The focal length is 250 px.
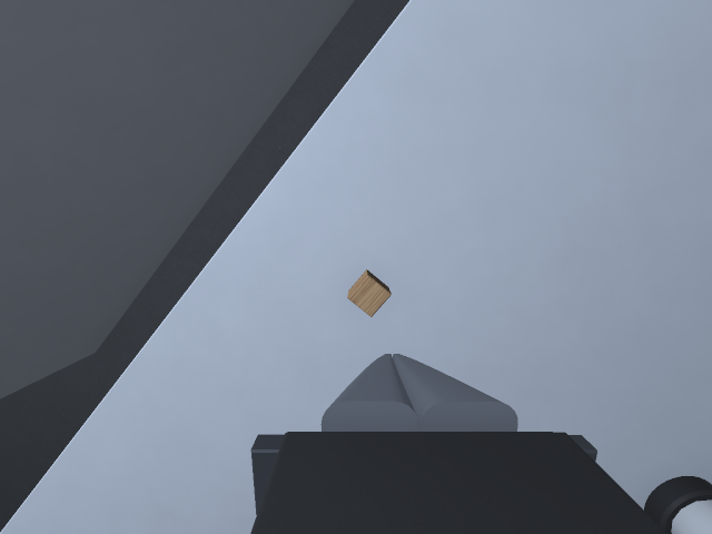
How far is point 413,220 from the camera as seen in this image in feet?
0.87

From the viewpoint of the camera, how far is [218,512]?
33.3cm

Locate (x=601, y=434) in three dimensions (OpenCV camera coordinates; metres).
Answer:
(0.297, 0.203, 0.305)

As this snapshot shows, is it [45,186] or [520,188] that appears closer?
[520,188]

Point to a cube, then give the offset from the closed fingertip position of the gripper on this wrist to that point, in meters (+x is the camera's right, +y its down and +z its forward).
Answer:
(368, 293), offset (-0.006, -0.024, 0.116)

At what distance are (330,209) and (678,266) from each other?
37.5cm

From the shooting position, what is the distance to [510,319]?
28.2cm

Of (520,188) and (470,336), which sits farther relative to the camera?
(470,336)

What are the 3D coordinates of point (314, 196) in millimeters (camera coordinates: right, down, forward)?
(-43, -73, 262)

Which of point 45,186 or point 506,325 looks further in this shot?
point 45,186

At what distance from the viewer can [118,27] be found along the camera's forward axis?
0.37 metres

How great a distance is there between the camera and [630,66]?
237 mm

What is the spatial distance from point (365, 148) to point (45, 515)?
0.63m

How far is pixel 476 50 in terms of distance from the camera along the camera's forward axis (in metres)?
0.24

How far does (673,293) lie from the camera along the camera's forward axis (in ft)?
0.90

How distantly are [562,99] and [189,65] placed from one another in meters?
0.63

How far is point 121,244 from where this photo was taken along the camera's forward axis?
0.69 meters

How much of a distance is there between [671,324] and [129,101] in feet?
2.82
